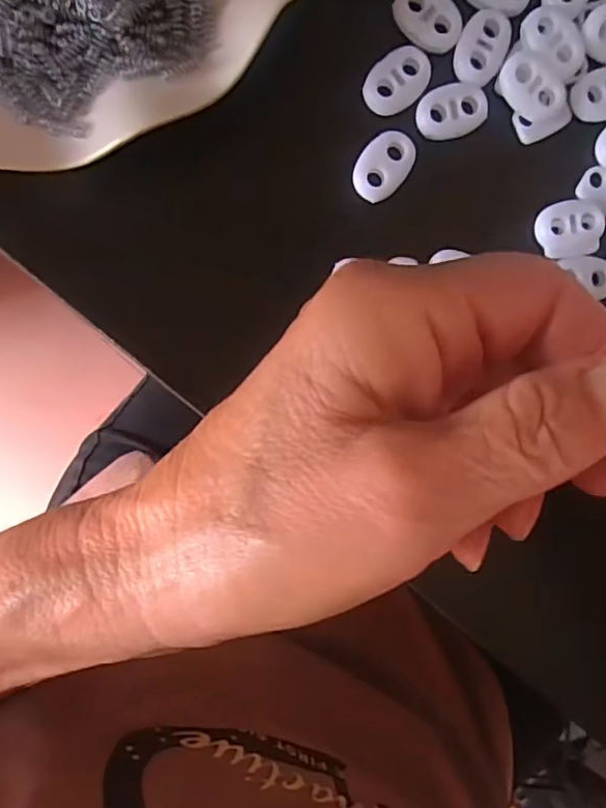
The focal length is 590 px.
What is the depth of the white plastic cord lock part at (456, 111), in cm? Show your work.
Opposite edges: (415, 112), (488, 112)
Real size ~ 2.3 cm
Apparent size = 488 - 415 = 73 px
Depth = focal length * real size / apparent size = 590 * 2.3 / 73 = 18.6 cm
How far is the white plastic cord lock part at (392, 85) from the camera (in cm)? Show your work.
Opposite edges: (366, 105), (427, 56)
Real size ~ 2.5 cm
Apparent size = sqrt((427 - 366)**2 + (105 - 56)**2) = 78 px
Depth = focal length * real size / apparent size = 590 * 2.5 / 78 = 18.9 cm
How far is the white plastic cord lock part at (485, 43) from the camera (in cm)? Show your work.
Opposite edges: (498, 11), (467, 83)
Real size ~ 2.5 cm
Apparent size = sqrt((498 - 467)**2 + (83 - 11)**2) = 78 px
Depth = focal length * real size / apparent size = 590 * 2.5 / 78 = 18.9 cm
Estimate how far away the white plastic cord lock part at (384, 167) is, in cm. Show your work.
Opposite edges: (406, 135), (360, 197)
Real size ~ 2.4 cm
Apparent size = sqrt((406 - 360)**2 + (197 - 135)**2) = 77 px
Depth = focal length * real size / apparent size = 590 * 2.4 / 77 = 18.4 cm
